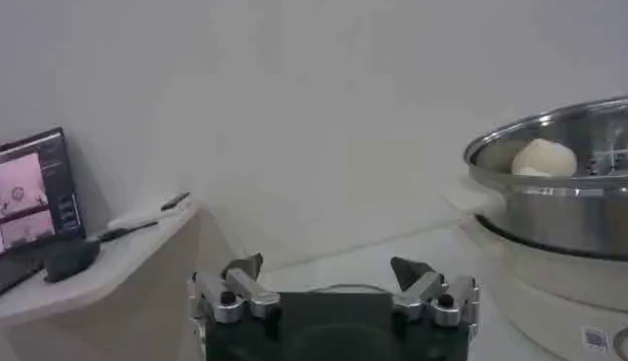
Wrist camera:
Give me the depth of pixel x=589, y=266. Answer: About 29.0 cm.
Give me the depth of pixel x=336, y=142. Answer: About 70.9 cm.
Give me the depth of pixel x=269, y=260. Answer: About 79.2 cm.
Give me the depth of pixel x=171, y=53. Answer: About 69.0 cm.
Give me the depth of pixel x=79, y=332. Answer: About 89.1 cm.
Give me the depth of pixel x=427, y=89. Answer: About 66.7 cm.
